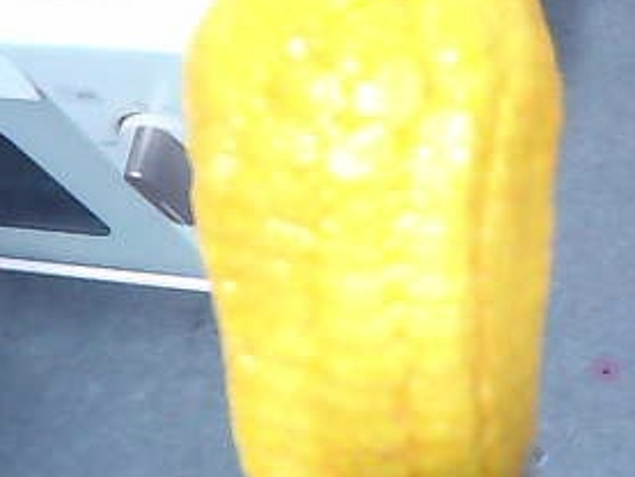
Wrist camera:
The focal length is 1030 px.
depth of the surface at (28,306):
0.508m.
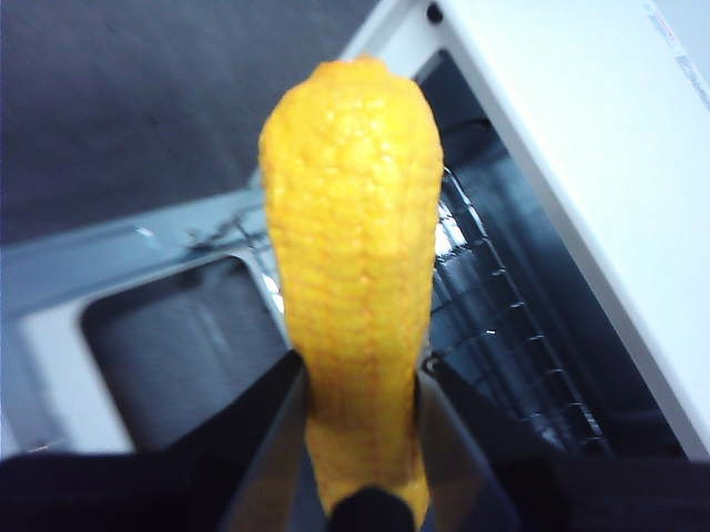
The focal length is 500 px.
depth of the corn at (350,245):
0.096m.
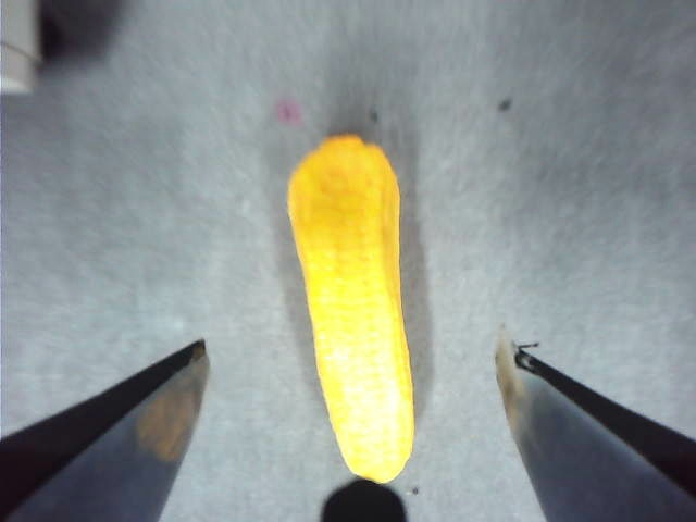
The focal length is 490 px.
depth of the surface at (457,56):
0.200m.
